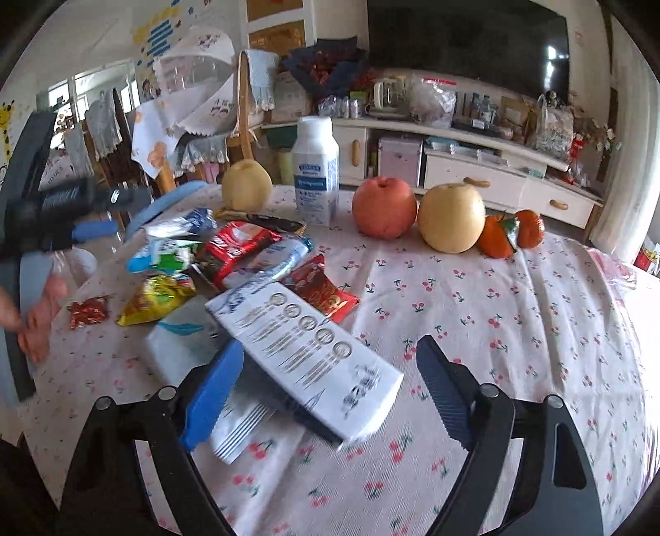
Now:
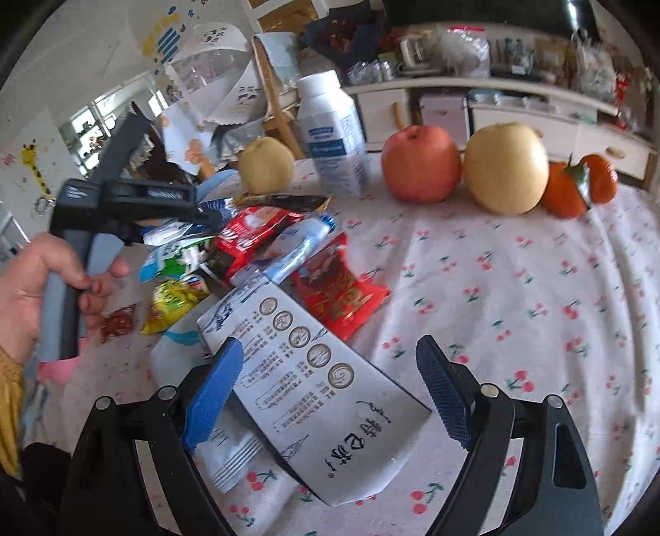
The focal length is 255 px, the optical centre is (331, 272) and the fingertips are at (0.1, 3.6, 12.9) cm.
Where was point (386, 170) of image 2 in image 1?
[356, 208]
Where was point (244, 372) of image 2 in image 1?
[261, 347]
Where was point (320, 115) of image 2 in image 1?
[313, 154]
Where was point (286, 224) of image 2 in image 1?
[269, 241]
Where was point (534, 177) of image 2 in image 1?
[473, 226]
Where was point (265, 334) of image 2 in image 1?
[278, 319]
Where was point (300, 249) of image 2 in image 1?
[287, 262]
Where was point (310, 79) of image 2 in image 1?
[311, 122]
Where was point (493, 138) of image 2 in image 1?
[444, 195]
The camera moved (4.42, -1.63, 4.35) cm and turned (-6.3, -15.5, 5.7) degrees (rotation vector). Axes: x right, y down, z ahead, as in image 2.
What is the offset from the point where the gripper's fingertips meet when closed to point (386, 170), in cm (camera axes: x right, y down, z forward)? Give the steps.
In image 1: (356, 208)
Lens distortion: too large to triangulate
Depth by eye ≈ 21.5 cm
Right of the camera ≈ 4.9 cm
Down from the camera ≈ -9.4 cm
Offset = (right, down, depth) - fingertips = (4.9, -9.4, 21.5) - (0.1, 3.6, 12.9) = (4.8, -13.0, 8.6) cm
Between the fingers? no
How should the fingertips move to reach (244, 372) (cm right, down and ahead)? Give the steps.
In image 1: (261, 347)
Lens distortion: significant, but it mostly cancels in the depth
Corrected for the turn = (261, 347) rotated by (6.3, 15.5, -5.7) degrees = (338, 318)
Shift in x = 338 - 244 = 94 px
Pixels from centre = 338 - 331 = 7 px
Depth = (focal length · move right - pixels from centre · move ahead) / shift = (255 · 4.42 - 7 · 4.35) / 94 = (1127.1 - 30.45) / 94 = 1096.65 / 94 = 11.7 cm
Right of the camera ≈ -4.5 cm
Down from the camera ≈ 5.1 cm
Offset = (right, down, depth) - fingertips = (-4.5, 5.1, 11.7) - (0.1, 3.6, 12.9) = (-4.6, 1.5, -1.2) cm
Between the fingers? maybe
